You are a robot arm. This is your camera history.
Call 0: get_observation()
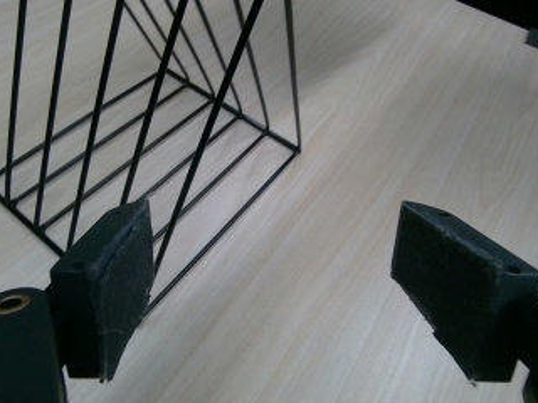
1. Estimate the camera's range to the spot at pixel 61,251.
0.233 m
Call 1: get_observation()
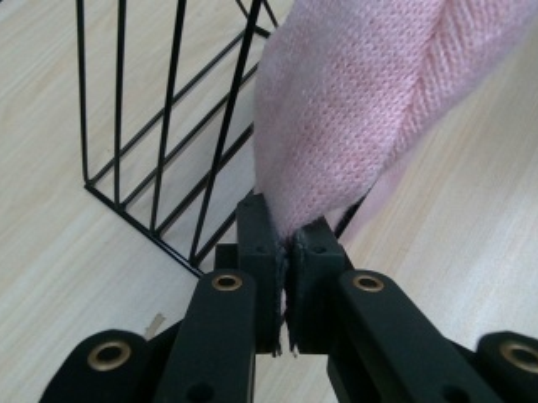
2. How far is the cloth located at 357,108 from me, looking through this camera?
0.088 m
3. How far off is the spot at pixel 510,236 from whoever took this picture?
0.239 m
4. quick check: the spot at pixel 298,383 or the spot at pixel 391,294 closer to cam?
The spot at pixel 391,294
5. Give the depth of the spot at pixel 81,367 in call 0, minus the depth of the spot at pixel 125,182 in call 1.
-0.181 m
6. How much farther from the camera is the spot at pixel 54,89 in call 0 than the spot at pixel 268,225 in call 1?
0.090 m
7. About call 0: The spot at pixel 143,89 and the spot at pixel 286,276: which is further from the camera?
The spot at pixel 143,89
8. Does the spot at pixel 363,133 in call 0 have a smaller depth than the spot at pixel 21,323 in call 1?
No
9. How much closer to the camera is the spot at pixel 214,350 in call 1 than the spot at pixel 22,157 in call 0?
0.215 m
